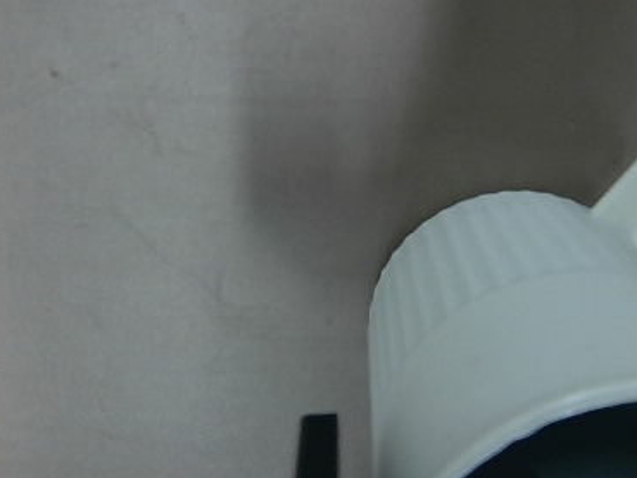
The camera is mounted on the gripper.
Which of the two, the spot at column 142, row 368 or the spot at column 422, row 68, is further from the camera? Answer in a sentence. -> For the spot at column 142, row 368 versus the spot at column 422, row 68, the deeper object is the spot at column 142, row 368.
Depth reading at the spot at column 19, row 194 (mm)? Answer in a sentence. -> The depth of the spot at column 19, row 194 is 208 millimeters.
Which is closer: the spot at column 81, row 308, the spot at column 536, row 244? Answer in a sentence. -> Looking at the spot at column 81, row 308 and the spot at column 536, row 244, the camera sits closer to the spot at column 536, row 244.
Guess how far the spot at column 589, row 35 is from the lens. [mm] Answer in a sentence. -> The image puts the spot at column 589, row 35 at a depth of 190 millimeters.
Quick one: depth of the spot at column 244, row 202 (mm)? Answer in a sentence. -> The spot at column 244, row 202 is at a depth of 208 millimeters.
